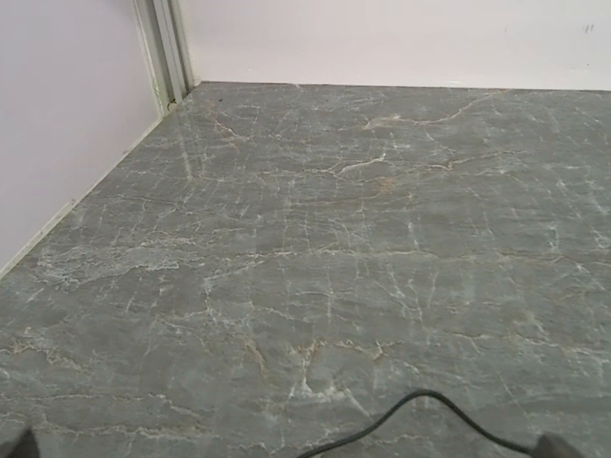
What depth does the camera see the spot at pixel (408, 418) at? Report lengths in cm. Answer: The camera sees the spot at pixel (408, 418) at a depth of 21.6 cm.
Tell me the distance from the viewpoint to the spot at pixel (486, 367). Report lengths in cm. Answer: The spot at pixel (486, 367) sits 23.1 cm from the camera.
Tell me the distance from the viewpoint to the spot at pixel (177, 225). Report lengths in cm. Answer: From the lens, the spot at pixel (177, 225) is about 32.9 cm away.
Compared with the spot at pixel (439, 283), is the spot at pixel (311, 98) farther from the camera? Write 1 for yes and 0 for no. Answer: 1
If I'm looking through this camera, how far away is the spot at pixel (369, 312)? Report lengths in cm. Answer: From the lens, the spot at pixel (369, 312) is about 26.0 cm away.
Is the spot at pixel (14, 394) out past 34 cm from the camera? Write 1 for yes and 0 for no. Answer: 0
